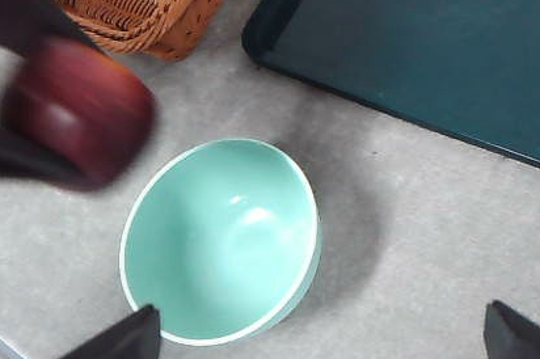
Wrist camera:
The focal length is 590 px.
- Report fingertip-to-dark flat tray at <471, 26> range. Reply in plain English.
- I'd put it at 31.5 cm.
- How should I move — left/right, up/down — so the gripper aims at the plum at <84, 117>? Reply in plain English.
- That's 8.3 cm left and 1.8 cm up.
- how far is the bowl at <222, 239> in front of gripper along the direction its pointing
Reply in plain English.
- About 23.4 cm.
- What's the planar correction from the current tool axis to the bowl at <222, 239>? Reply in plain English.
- Move the gripper 6.4 cm left and 9.9 cm down.
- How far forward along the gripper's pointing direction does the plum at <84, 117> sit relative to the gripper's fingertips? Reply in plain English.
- About 9.5 cm, forward only.
